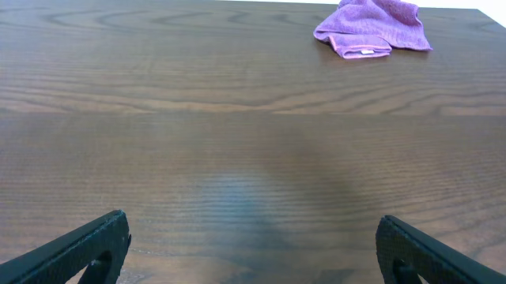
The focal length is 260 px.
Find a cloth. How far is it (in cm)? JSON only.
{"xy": [369, 24], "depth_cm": 43.0}
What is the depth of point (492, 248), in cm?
22.2
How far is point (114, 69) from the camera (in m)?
0.364
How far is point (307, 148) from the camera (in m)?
0.286
